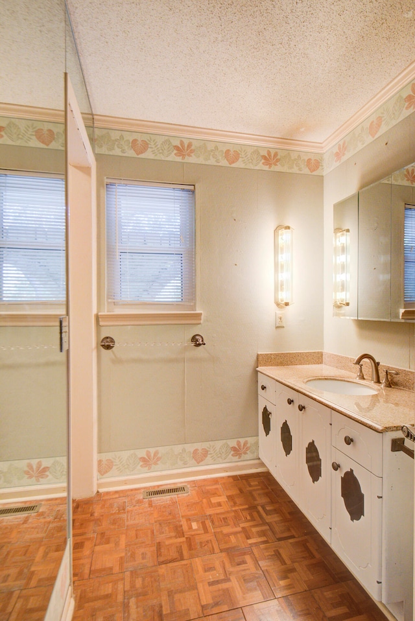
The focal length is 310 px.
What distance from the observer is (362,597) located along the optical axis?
136cm

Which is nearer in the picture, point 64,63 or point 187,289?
point 64,63

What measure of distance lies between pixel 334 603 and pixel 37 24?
243cm

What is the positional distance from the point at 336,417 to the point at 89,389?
1.51m

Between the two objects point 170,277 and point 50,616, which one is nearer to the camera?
point 50,616

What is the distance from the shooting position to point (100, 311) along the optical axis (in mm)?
2170

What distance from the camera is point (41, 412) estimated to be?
1.00m

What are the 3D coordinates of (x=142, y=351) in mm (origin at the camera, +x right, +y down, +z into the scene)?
(-473, 299, 2219)

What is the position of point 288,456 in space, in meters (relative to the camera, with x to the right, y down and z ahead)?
(0.51, 0.91, 1.92)

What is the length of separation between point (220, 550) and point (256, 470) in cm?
84

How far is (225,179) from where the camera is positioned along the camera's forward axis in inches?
92.3

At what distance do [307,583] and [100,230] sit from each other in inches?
91.3

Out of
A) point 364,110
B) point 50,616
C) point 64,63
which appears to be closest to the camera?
point 50,616

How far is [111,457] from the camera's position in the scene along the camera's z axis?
2.18 m

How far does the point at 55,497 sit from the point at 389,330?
6.27ft

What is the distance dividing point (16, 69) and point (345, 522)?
1977 millimetres

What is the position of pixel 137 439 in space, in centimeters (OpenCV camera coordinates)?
(-51, 94, 222)

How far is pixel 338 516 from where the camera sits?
4.70 ft

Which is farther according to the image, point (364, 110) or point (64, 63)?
point (364, 110)

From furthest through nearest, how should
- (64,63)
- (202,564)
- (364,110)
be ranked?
(364,110) → (202,564) → (64,63)

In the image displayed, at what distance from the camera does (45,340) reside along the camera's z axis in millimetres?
1038

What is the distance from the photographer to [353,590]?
1.40 metres

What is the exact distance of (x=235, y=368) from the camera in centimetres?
238
